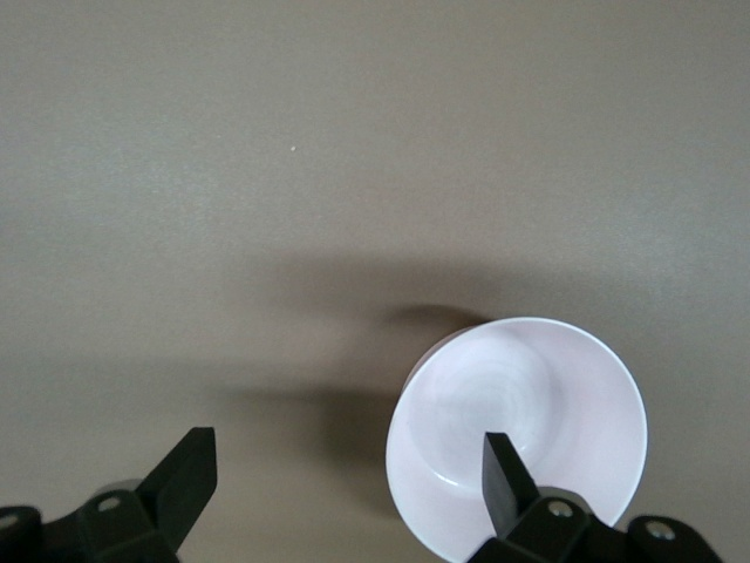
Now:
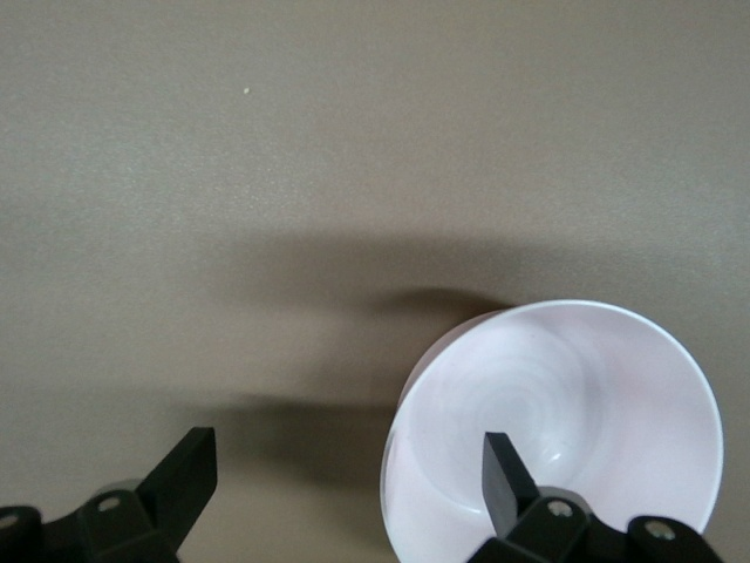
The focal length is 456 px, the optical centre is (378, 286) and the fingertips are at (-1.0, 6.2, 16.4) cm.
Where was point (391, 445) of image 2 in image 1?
[394, 428]
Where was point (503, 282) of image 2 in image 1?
[486, 301]
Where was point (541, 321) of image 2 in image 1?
[516, 334]
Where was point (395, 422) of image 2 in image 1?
[397, 410]
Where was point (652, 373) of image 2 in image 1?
[598, 378]
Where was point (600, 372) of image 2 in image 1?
[562, 377]
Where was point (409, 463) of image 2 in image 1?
[408, 444]
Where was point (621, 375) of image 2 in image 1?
[578, 381]
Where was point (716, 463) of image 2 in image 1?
[642, 451]
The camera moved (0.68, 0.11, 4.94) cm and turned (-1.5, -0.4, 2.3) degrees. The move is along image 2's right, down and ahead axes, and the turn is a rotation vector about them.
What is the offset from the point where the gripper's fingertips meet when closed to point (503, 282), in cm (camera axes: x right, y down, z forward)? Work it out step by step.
Same point in image 1: (486, 301)
Lens distortion: small
Corrected for the turn = (486, 301) rotated by (1.5, 0.4, -2.3) degrees = (490, 285)
Disparity in x = 490 - 503 = -13 px
Pixels from centre = 490 - 378 = 112 px
Depth = (focal length * move right - pixels from centre * move ahead) / disparity = (456 * 0.68 - 112 * 4.94) / (-13) = (310.08 - 553.28) / (-13) = -243.2 / (-13) = 18.7 cm
Right of the camera = (x - centre x) * depth / focal length = (503 - 378) * 18.7 / 456 = 5.1 cm
Down from the camera = (y - centre y) * depth / focal length = (282 - 286) * 18.7 / 456 = -0.2 cm
From the fingertips = (right, down, depth) - fingertips = (5.1, -0.2, 18.7) - (-1.0, 6.2, 16.4) = (6.1, -6.4, 2.3) cm
Between the fingers? no
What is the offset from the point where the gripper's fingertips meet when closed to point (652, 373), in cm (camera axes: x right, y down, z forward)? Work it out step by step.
Same point in image 1: (598, 378)
Lens distortion: small
Corrected for the turn = (598, 378) rotated by (1.5, 0.4, -2.3) degrees = (604, 357)
Disparity in x = 604 - 652 = -48 px
Pixels from centre = 604 - 378 = 226 px
Depth = (focal length * move right - pixels from centre * move ahead) / disparity = (456 * 0.68 - 226 * 4.94) / (-48) = (310.08 - 1116.44) / (-48) = -806.36 / (-48) = 16.8 cm
Right of the camera: about 10.2 cm
Down from the camera: about 3.3 cm
From the fingertips = (right, down, depth) - fingertips = (10.2, 3.3, 16.8) - (-1.0, 6.2, 16.4) = (11.2, -2.9, 0.4) cm
Between the fingers? no
